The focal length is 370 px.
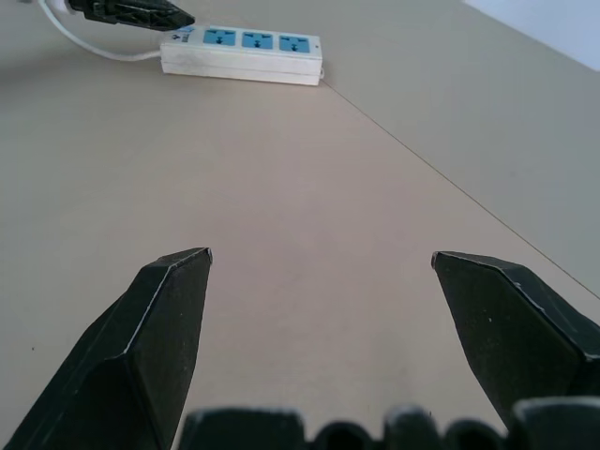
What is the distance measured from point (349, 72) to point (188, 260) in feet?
1.510

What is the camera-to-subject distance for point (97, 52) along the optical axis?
41.7 cm

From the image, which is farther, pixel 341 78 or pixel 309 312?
pixel 341 78

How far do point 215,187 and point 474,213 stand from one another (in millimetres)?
242

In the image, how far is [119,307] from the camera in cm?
6.5

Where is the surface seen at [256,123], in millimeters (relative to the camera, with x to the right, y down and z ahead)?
(-40, -105, 389)

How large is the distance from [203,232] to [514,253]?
266mm

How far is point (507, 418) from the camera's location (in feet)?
0.235

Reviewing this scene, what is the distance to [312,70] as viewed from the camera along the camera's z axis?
430 mm

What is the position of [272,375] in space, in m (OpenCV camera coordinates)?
(-0.013, 0.093, 0.226)

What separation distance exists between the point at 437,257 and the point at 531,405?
54 millimetres

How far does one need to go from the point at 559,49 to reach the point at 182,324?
0.737 m

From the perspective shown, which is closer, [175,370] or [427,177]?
[175,370]

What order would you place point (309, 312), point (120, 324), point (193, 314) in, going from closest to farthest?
point (120, 324), point (193, 314), point (309, 312)

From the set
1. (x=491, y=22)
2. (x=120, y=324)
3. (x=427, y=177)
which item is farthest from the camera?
(x=491, y=22)

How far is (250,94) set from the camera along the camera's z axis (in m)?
0.421

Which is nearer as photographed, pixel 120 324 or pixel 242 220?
pixel 120 324

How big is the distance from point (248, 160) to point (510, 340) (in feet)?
0.990

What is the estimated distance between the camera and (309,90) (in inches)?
17.51

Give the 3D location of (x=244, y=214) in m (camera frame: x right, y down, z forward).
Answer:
(-0.041, -0.008, 0.306)

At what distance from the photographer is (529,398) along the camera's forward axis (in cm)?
6.7

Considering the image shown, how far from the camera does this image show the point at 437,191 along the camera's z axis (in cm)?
36.1

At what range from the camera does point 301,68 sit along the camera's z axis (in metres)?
0.426
